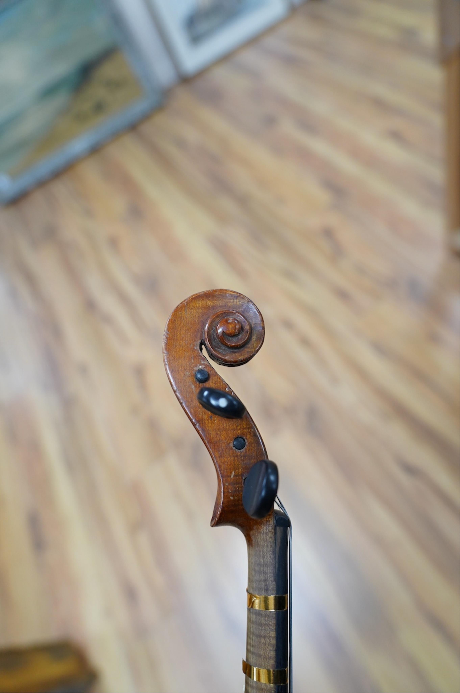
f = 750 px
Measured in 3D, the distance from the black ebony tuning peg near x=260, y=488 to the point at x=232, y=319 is 93 millimeters.
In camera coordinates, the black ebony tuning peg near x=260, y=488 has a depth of 319 millimeters.
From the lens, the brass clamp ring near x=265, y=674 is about 359 millimeters away.
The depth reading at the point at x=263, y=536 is 377 millimeters.
